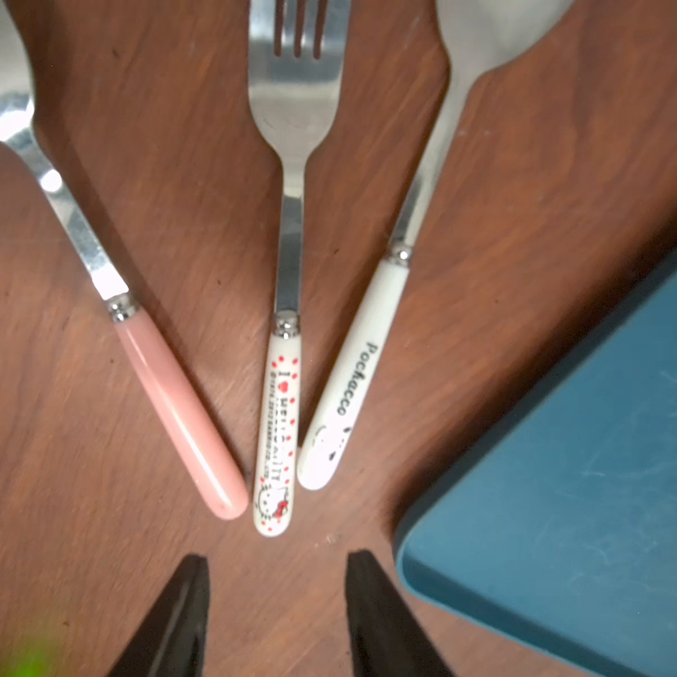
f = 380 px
### In a copy of this image mirrored left-to-right, is the pink-handled fork seen at (178,422) to the right or left of the white Pochacco spoon seen at (350,382)?
Right

### If a caption for this image read 'the pink-handled fork seen at (178,422) is on the right, the white Pochacco spoon seen at (350,382) is on the left', would the caption contain an error?
Yes

